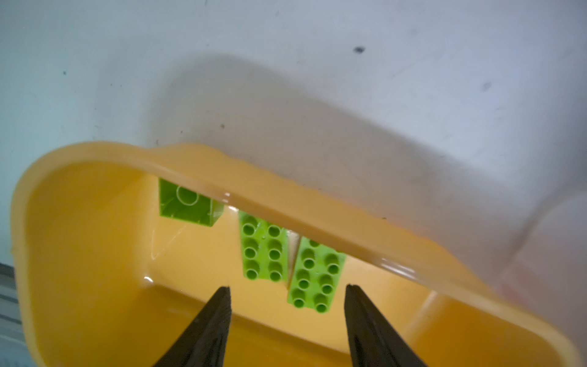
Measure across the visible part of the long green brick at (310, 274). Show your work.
True size ≈ 3.1 cm
Endpoints: (294, 270), (337, 283)
Size in pixels = √((337 - 294)² + (283 - 270)²) = 45 px
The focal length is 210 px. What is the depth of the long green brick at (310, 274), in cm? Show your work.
Depth = focal length · true size / size in pixels = 210 · 3.1 / 45 = 14.5 cm
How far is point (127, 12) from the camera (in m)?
0.112
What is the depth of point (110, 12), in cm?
11.2
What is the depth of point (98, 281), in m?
0.126
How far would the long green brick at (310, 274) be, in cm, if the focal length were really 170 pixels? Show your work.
Depth = focal length · true size / size in pixels = 170 · 3.1 / 45 = 11.7 cm
